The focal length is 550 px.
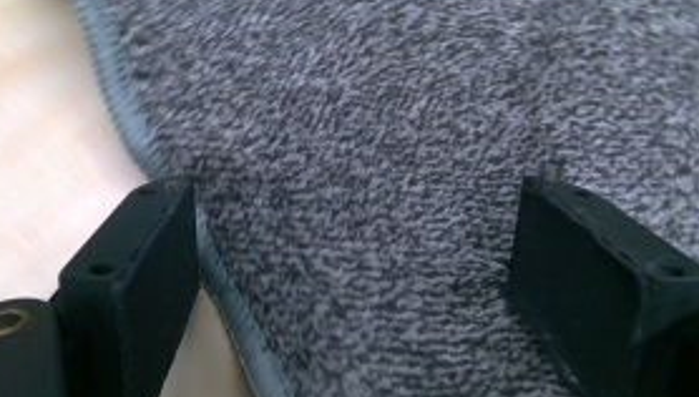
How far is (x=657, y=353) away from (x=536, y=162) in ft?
0.148

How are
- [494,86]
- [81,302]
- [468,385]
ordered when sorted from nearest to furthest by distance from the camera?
1. [81,302]
2. [468,385]
3. [494,86]

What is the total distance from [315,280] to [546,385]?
4.1 cm

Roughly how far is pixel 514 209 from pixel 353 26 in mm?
49

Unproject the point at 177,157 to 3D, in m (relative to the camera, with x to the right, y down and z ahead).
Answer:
(-0.031, -0.008, 0.097)

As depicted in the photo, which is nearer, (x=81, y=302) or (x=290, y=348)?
(x=81, y=302)

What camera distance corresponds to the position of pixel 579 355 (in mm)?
80

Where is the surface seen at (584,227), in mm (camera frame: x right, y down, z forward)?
(32, 4, 78)

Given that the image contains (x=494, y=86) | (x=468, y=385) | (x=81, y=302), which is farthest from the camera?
(x=494, y=86)

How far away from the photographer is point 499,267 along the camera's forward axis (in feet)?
0.322

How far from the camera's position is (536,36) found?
118mm

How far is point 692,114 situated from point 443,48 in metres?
0.053

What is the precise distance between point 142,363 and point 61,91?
79 millimetres

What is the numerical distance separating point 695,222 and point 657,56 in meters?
0.040

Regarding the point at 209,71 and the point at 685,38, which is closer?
the point at 209,71

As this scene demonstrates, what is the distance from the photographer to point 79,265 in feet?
0.202

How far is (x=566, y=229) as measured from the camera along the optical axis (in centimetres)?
8.2

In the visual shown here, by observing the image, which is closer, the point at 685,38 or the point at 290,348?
the point at 290,348

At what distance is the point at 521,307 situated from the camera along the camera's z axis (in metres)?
0.094

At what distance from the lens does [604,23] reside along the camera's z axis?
0.413ft

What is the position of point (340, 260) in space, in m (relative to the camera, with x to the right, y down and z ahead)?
(-0.002, 0.011, 0.095)

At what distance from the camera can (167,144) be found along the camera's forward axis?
3.84 inches

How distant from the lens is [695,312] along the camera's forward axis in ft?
0.219
